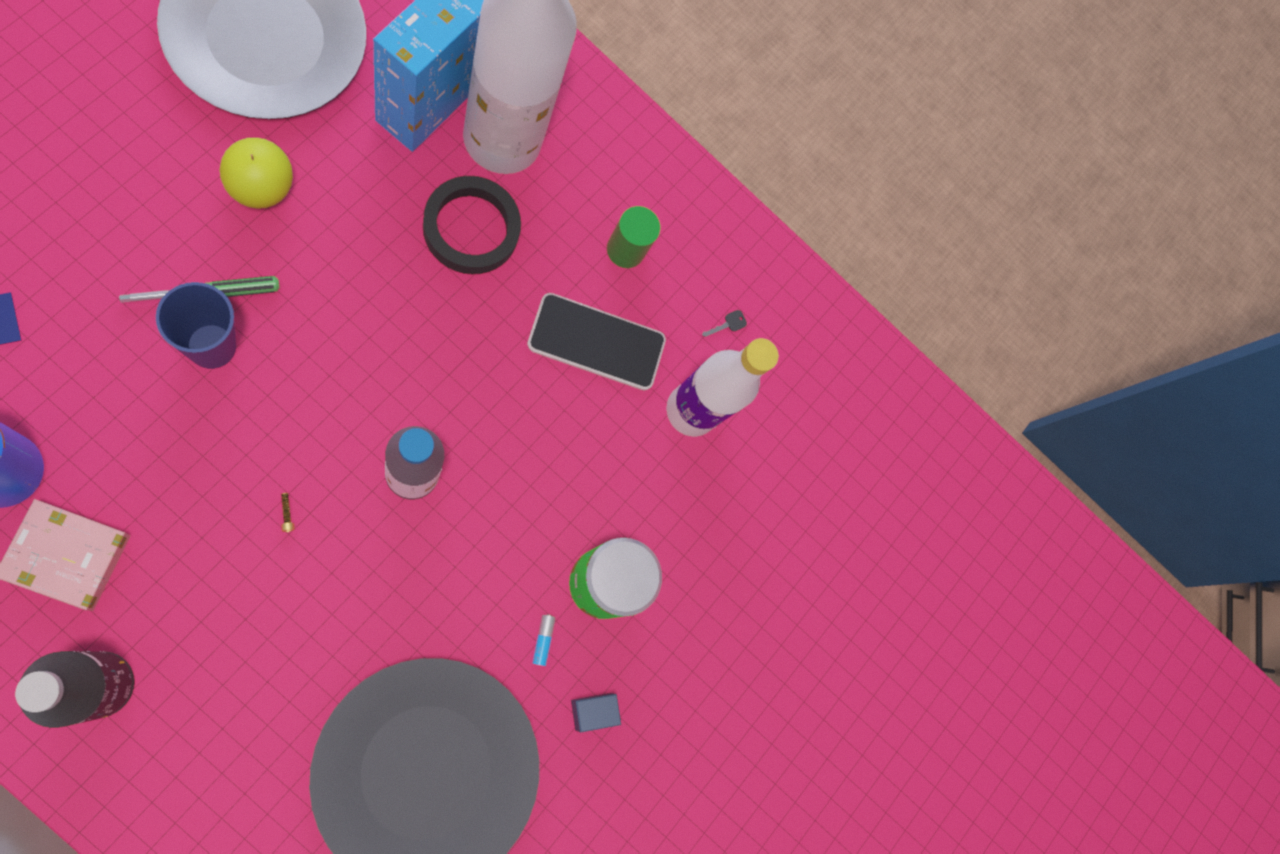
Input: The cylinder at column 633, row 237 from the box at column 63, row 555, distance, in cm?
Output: 63.2 centimeters
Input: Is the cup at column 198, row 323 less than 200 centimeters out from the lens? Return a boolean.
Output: true
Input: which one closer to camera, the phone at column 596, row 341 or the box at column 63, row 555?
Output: the box
